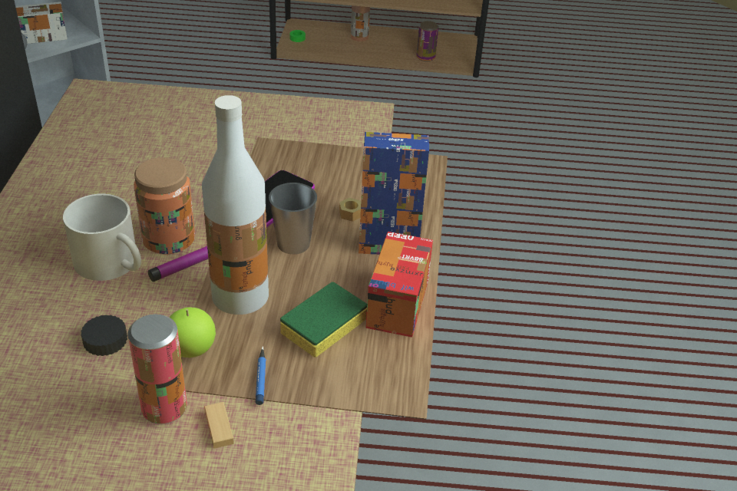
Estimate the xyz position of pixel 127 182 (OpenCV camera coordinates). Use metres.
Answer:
(-0.373, -0.098, 1.420)

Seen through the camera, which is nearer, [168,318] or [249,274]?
[168,318]

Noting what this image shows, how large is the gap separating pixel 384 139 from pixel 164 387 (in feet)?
1.412

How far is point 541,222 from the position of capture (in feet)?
8.183

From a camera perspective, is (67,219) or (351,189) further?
(351,189)

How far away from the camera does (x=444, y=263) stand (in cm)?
234.7

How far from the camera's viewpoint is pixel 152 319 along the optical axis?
100.8 centimetres

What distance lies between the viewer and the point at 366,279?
127.0 cm

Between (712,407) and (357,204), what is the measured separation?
1090 mm

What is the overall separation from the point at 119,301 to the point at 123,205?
13.4 centimetres

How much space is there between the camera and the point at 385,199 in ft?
4.087

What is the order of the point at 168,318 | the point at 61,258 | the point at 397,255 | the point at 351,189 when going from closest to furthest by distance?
1. the point at 168,318
2. the point at 397,255
3. the point at 61,258
4. the point at 351,189

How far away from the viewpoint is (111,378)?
3.660ft

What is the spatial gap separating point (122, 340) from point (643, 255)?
162.9 cm

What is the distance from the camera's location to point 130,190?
4.605ft

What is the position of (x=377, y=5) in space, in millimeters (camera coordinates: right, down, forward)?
(29, -777, 2964)

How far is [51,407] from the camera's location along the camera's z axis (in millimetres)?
1077

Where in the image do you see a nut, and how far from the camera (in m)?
[350, 209], 1.360 m

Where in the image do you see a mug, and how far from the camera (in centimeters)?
[104, 246], 121.1 centimeters
